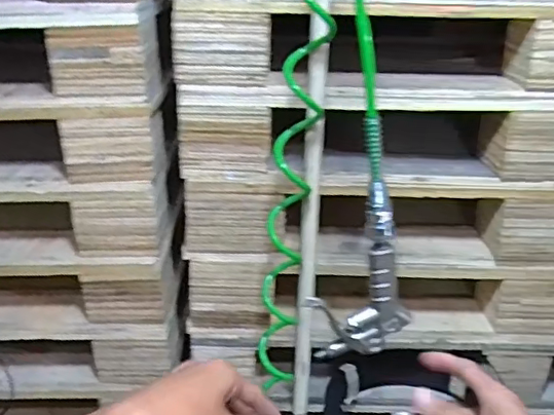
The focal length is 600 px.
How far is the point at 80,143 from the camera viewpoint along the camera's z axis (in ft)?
2.65

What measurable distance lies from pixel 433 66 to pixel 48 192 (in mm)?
679

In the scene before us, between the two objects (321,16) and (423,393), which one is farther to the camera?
(321,16)

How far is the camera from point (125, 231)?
0.87m

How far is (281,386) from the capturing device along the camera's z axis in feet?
3.08

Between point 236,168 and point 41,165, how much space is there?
0.981 ft

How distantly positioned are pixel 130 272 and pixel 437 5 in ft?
1.85

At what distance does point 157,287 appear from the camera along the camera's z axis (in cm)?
90.1

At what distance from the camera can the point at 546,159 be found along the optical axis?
80.4 cm

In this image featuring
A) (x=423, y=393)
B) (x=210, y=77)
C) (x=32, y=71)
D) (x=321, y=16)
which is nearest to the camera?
(x=423, y=393)

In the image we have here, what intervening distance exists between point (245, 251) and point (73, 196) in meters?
0.25

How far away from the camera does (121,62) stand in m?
0.77

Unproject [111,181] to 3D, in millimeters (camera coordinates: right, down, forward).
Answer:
(-235, -37, 846)

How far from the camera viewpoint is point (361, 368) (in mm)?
951

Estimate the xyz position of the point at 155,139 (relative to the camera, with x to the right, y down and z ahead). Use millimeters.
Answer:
(-175, -99, 861)

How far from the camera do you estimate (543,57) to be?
2.444 ft

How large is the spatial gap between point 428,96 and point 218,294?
15.68 inches

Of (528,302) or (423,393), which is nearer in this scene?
(423,393)

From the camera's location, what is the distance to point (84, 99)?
0.78 meters

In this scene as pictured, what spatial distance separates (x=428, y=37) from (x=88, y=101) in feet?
1.94

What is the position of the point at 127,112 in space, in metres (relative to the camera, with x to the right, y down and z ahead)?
(-0.200, -0.128, 0.799)

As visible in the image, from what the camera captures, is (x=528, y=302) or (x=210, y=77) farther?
(x=528, y=302)

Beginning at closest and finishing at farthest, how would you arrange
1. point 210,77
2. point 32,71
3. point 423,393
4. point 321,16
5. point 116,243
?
point 423,393
point 321,16
point 210,77
point 116,243
point 32,71
